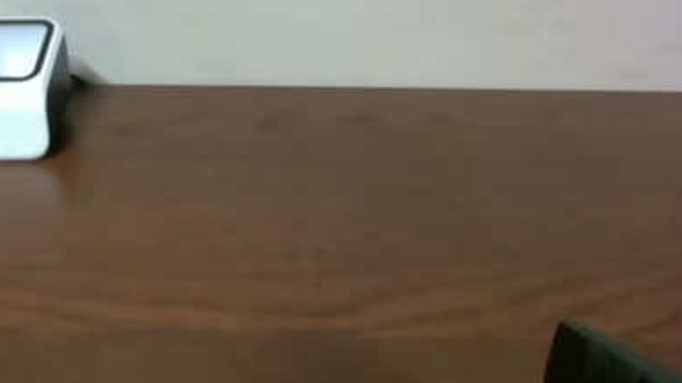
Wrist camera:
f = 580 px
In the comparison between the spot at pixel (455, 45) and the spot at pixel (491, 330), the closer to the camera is the spot at pixel (491, 330).
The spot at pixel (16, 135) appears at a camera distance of 0.426 metres.
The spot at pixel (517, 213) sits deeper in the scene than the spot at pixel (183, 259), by 0.082 metres.
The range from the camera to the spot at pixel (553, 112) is 0.596 metres.
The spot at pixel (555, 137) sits 0.551 metres from the camera.
